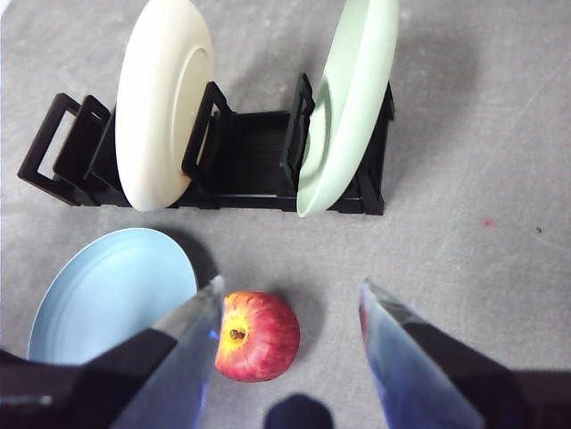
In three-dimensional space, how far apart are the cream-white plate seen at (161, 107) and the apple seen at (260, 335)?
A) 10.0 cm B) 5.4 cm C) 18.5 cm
C
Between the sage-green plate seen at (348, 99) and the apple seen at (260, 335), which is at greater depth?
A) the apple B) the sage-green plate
A
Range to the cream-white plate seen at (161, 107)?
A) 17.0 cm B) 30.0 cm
B
